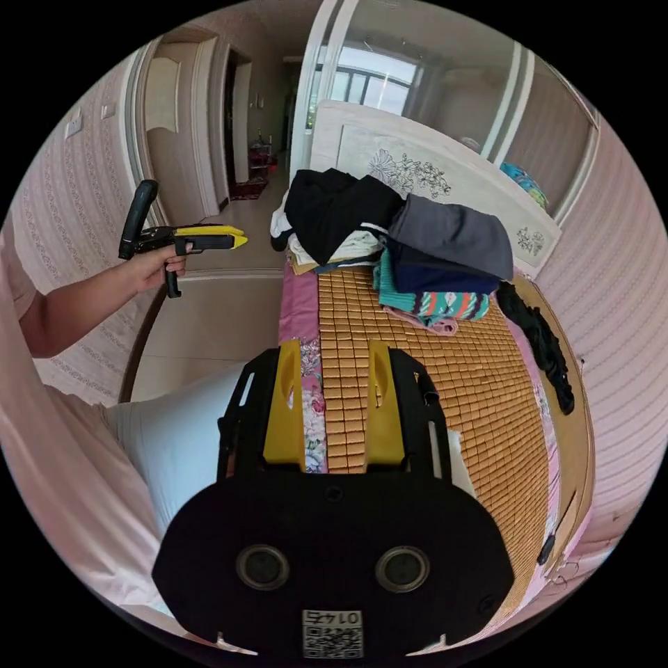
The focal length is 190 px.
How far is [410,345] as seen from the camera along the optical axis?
44.0 centimetres

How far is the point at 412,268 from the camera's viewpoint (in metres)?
0.362

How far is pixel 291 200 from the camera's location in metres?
0.389

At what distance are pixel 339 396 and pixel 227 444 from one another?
305 mm

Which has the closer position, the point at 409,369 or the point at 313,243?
the point at 409,369

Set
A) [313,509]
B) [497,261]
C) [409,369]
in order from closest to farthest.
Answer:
1. [313,509]
2. [409,369]
3. [497,261]

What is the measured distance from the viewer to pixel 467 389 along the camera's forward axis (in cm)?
41.3

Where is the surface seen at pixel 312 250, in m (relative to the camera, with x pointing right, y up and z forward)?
(-0.054, 0.211, 0.418)

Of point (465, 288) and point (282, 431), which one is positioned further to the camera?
point (465, 288)

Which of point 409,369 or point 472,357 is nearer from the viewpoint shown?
point 409,369

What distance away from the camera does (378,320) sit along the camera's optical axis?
0.459 meters

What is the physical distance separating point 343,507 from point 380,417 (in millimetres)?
38

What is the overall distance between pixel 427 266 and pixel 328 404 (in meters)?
0.330

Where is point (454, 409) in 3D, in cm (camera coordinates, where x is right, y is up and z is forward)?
(26.8, -15.3, 38.0)

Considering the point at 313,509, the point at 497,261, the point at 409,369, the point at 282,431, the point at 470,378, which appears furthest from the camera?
the point at 470,378

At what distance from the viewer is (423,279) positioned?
36.8 centimetres

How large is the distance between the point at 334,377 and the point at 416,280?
0.259 m

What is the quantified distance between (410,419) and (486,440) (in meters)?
0.489

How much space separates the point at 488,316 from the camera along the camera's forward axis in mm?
588

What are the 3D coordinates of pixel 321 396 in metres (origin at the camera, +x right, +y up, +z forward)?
(-0.026, -0.099, 0.350)

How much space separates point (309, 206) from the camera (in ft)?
1.232

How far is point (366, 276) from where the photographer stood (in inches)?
20.78

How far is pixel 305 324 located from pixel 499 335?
670mm
